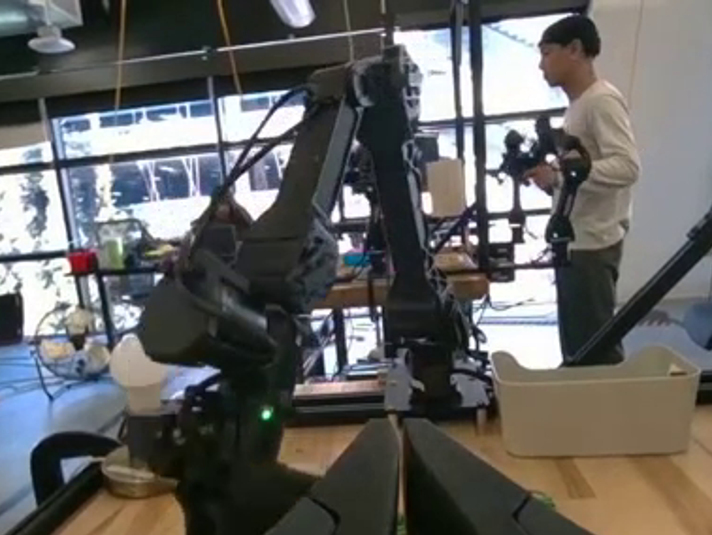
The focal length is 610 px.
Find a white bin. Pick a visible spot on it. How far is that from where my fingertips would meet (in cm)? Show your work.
Where the fingertips would meet: at (401, 452), depth ~ 11.0 cm
White bin: at (577, 411), depth ~ 60.2 cm
Ahead = object depth - fingertip depth = 60.2 - 11.0 = 49.2 cm
Right of the fingertips ~ 21.9 cm
Down from the fingertips ~ 4.6 cm
Distance = sqrt(ahead**2 + right**2 + down**2) = sqrt(49.2**2 + 21.9**2 + 4.6**2) = 54.1 cm
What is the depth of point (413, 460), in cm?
9.1
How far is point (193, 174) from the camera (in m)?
4.353
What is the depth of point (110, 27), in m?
4.276
